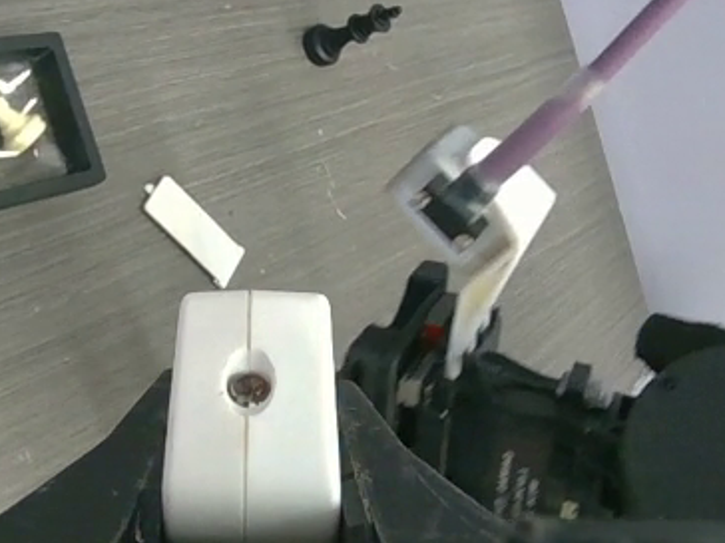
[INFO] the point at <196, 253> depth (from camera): 432 mm.
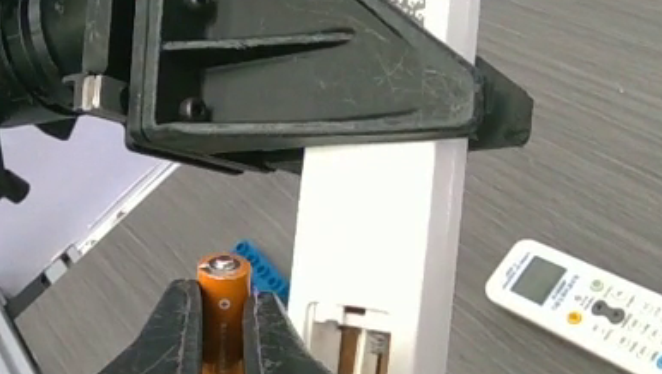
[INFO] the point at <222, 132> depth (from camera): 179 mm.
